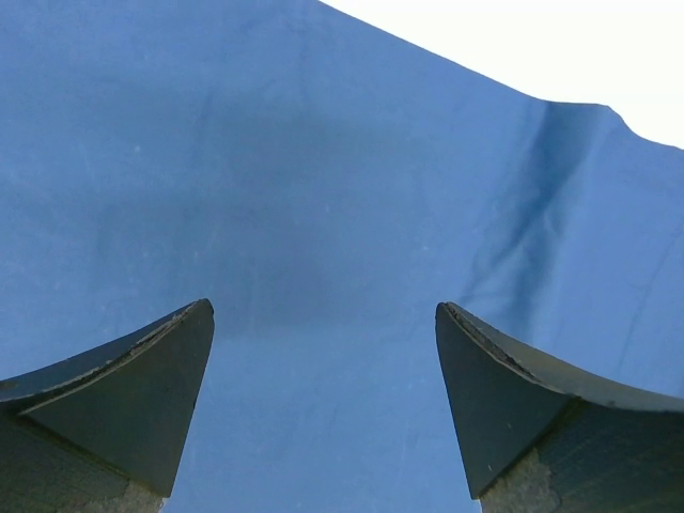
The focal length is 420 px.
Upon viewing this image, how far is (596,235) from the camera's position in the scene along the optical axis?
1.004 feet

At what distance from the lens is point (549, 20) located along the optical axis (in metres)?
0.290

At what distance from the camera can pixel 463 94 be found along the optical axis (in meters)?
0.283

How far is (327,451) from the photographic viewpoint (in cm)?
32.3

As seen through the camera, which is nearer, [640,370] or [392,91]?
[392,91]

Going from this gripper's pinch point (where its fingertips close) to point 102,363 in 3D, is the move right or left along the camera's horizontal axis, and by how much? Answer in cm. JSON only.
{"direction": "left", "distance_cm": 4.5}

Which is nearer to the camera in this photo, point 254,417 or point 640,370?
point 254,417

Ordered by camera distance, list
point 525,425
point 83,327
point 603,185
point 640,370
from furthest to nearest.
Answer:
point 640,370 → point 603,185 → point 83,327 → point 525,425

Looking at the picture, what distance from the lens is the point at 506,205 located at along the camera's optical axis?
0.307 meters

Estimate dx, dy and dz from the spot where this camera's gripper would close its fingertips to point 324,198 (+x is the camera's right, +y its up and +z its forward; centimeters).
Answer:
(-0.5, 5.8, 12.4)

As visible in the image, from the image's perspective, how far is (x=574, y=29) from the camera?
29.7 cm

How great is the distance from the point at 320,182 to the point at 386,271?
0.260 ft

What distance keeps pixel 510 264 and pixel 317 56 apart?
0.650 ft

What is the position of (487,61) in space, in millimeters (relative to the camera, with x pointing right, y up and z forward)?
(101, 136, 283)

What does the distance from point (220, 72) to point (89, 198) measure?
103mm

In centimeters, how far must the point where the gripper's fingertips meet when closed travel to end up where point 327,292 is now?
14.0

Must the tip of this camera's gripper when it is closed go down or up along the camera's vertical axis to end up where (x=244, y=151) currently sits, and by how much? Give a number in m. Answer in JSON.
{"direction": "up", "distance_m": 0.083}

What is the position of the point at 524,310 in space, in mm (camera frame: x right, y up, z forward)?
(135, -36, 307)

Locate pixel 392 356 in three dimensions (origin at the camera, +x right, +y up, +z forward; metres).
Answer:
(0.040, -0.072, 0.317)

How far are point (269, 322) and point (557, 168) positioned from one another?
226 millimetres

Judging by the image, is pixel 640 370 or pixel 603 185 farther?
pixel 640 370

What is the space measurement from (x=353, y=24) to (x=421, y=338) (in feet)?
0.722

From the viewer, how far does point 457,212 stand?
0.996ft

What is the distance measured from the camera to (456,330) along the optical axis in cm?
12.3

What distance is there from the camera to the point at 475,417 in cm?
10.7

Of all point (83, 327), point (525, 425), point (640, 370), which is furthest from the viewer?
point (640, 370)

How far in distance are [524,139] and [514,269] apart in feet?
0.310
